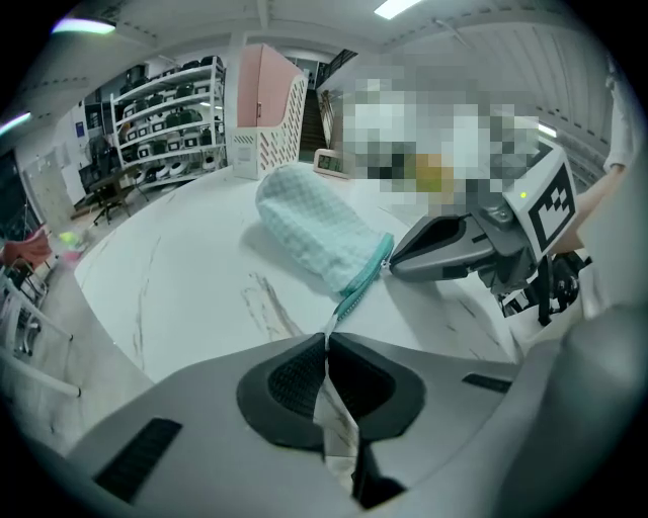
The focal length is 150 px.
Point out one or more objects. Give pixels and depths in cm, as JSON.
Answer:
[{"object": "pouch", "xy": [317, 234], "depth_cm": 16.5}]

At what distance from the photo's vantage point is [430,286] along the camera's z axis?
17.2cm

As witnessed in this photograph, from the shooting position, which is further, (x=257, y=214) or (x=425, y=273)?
(x=257, y=214)

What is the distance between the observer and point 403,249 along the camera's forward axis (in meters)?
0.159

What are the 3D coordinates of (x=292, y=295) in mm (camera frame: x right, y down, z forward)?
(-29, 34, 136)

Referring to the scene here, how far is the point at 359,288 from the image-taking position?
0.471 ft

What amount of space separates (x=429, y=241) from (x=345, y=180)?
376 mm

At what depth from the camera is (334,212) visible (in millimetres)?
202

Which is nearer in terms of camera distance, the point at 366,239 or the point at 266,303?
the point at 266,303

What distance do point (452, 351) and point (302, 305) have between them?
157 mm

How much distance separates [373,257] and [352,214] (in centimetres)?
7.9

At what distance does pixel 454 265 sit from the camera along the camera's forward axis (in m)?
0.112

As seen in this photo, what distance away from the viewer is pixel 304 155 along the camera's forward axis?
3.716 m

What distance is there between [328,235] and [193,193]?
1.044 ft

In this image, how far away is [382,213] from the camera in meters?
0.309

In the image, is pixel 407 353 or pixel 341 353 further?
pixel 341 353

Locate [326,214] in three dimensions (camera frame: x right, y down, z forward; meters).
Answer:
(0.003, -0.058, 0.195)

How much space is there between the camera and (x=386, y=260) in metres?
0.180
